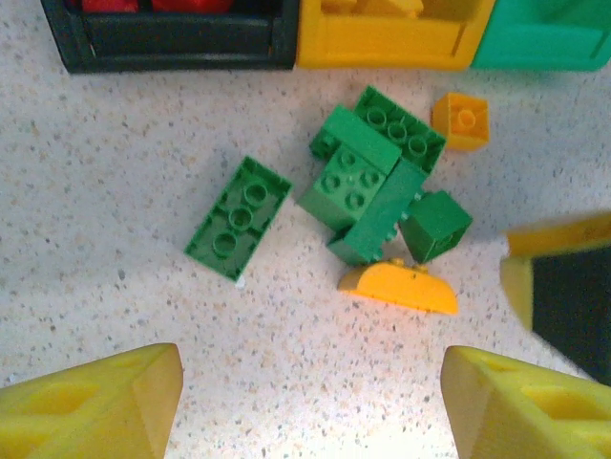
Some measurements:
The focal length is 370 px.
For a grab at the centre of this view, which way should the robot correct to get the small orange brick seen at (460,119), right or left?
A) left
B) right
=> B
If the small orange brick seen at (460,119) were pushed directly toward the centre of the photo, which way would it move in the image, right or left?
A) left
B) right
=> A
